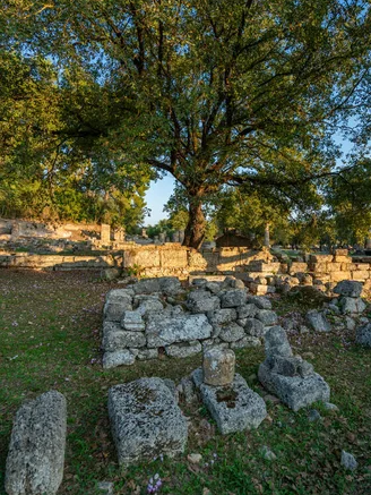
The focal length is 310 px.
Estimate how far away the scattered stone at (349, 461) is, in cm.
266.7
